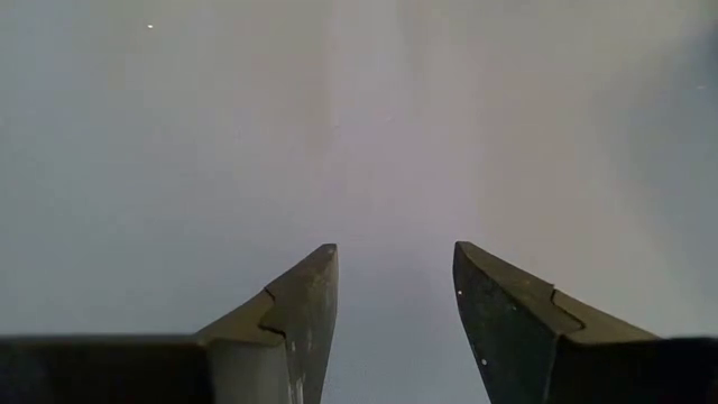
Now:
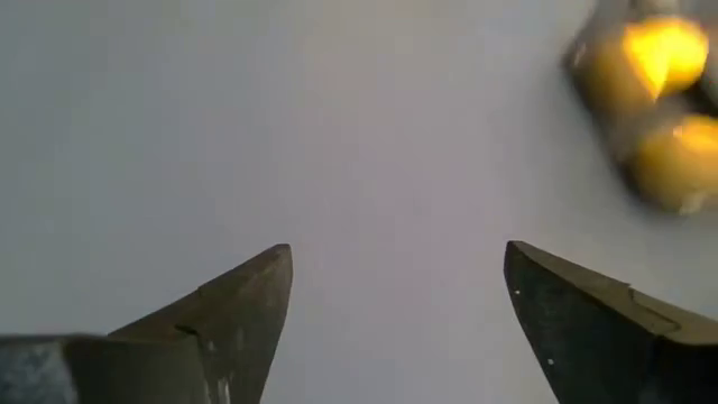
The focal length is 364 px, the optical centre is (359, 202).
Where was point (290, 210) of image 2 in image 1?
[106, 0]
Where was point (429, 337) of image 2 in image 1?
[347, 107]
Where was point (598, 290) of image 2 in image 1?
on the gripper
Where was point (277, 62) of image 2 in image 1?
out of view
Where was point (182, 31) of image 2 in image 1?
out of view
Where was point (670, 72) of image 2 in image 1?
out of view
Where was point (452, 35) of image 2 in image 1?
out of view
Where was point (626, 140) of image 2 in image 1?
out of view
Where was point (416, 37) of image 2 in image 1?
out of view
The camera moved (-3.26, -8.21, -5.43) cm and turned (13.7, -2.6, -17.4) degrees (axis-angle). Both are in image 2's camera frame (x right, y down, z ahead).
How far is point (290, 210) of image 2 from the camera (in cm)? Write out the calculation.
In image 1: (106, 0)
Lens distortion: small
With the camera's turn undone = (106, 0) rotated by (-13.7, 2.6, 17.4) degrees = (205, 52)
Disparity in y = 52 − 210 = -158 px
Pixels from centre = 52 − 202 = -150 px
Depth = (focal length × move down − pixels from centre × move ahead) / disparity = (364 × (-8.21) − (-150) × (-5.43)) / (-158) = (-2988.44 − 814.5) / (-158) = -3802.94 / (-158) = 24.1 cm
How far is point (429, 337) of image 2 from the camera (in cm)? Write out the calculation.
In image 1: (347, 107)
Lens distortion: small
With the camera's turn undone = (347, 107) rotated by (-13.7, 2.6, 17.4) degrees = (379, 198)
Disparity in y = 198 − 337 = -139 px
Pixels from centre = 198 − 202 = -4 px
Depth = (focal length × move down − pixels from centre × move ahead) / disparity = (364 × (-8.21) − (-4) × (-5.43)) / (-139) = (-2988.44 − 21.72) / (-139) = -3010.16 / (-139) = 21.7 cm
